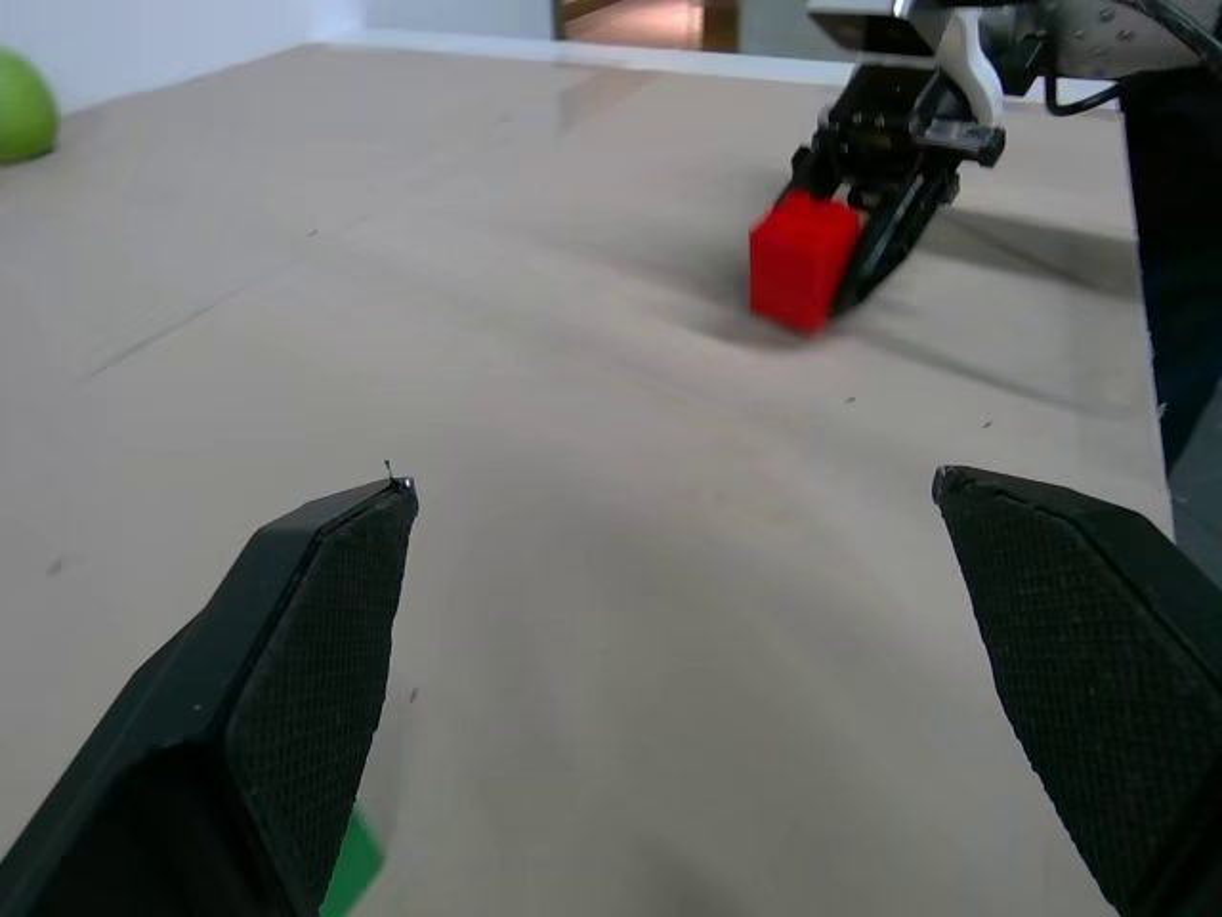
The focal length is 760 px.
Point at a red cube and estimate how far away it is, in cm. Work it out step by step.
Location: (800, 256)
Endpoints: (773, 321), (817, 199)
Size in the image = sqrt((817 - 773)^2 + (321 - 199)^2) = 130 px
Physical size ≈ 5.2 cm
Distance = focal length * physical size / size in the image = 760 * 5.2 / 130 = 30.4 cm
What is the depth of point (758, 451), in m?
0.257
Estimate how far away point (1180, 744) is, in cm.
6.0
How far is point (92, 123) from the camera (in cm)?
62.2
